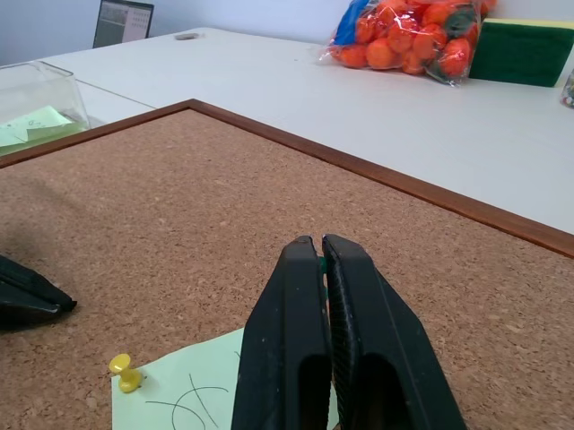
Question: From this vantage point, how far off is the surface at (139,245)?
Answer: 18.2 centimetres

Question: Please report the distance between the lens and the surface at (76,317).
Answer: 14.6 centimetres

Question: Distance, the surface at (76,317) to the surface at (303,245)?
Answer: 11.3 centimetres

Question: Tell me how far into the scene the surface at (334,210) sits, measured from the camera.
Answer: 20.3 centimetres

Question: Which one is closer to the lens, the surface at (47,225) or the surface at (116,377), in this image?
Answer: The surface at (116,377)

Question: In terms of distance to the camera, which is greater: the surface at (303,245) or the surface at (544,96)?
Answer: The surface at (544,96)

